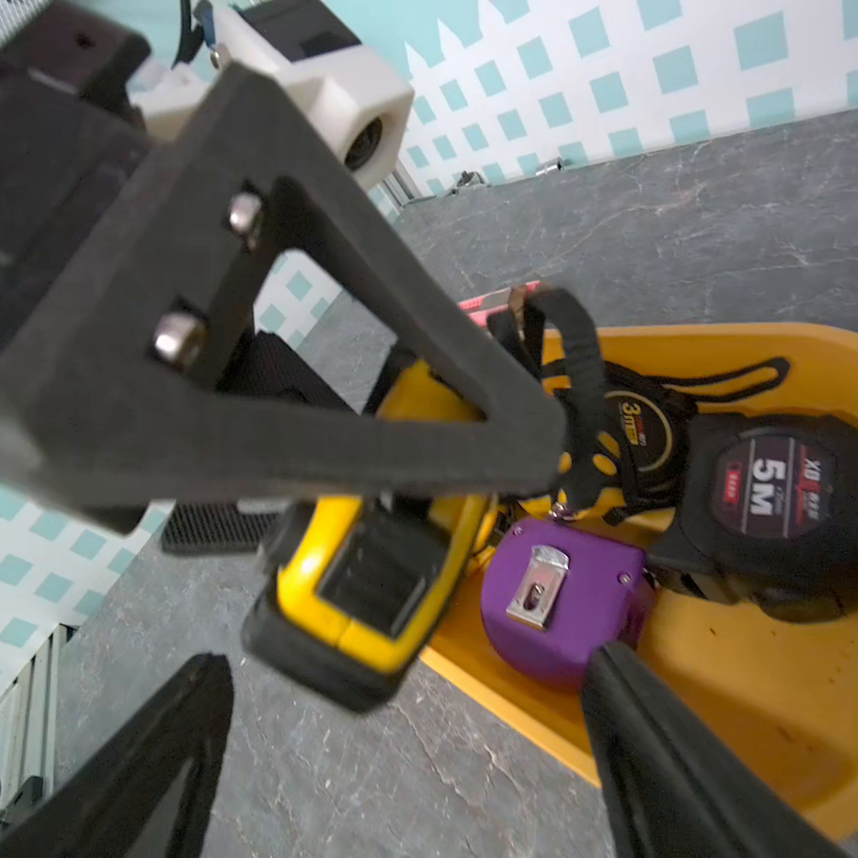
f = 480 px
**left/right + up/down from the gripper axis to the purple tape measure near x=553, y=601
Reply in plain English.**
It's 6.4 cm right and 7.4 cm down in the gripper's frame.

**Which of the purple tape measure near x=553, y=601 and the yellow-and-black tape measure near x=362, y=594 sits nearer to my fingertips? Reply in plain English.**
The answer is the yellow-and-black tape measure.

